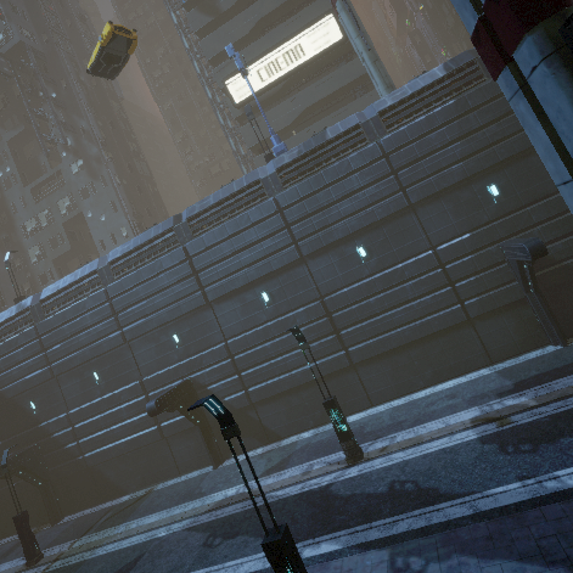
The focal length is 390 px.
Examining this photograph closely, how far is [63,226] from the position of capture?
41336 mm

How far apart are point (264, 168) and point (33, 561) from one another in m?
23.1

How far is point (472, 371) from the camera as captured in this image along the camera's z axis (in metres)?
19.1

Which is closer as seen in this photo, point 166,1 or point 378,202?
point 378,202

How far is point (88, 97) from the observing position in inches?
1635

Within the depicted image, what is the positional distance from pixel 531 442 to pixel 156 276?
19071 millimetres

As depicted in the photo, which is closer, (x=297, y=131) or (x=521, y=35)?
(x=521, y=35)

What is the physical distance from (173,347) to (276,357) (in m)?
6.29

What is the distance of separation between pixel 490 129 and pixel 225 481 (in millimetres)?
20791

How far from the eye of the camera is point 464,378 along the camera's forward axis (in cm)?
1873

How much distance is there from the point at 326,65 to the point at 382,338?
2429 cm

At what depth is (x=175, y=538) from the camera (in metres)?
16.5

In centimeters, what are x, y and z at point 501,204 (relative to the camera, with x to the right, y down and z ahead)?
(993, -386, 1797)

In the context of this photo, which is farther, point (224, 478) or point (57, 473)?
point (57, 473)

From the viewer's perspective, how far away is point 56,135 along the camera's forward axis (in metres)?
40.4

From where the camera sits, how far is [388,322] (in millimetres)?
19608

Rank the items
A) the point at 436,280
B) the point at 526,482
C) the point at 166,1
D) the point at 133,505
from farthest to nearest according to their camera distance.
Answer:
the point at 166,1
the point at 133,505
the point at 436,280
the point at 526,482

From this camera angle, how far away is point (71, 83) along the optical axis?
130 ft

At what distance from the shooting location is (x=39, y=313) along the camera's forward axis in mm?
25626

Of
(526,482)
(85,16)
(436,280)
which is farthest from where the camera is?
(85,16)

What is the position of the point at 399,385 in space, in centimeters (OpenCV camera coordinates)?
(555, 473, 2000)

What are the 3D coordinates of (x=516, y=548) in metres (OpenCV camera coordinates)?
(4.87, 5.48, 9.05)

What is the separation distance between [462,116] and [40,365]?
28.6 metres
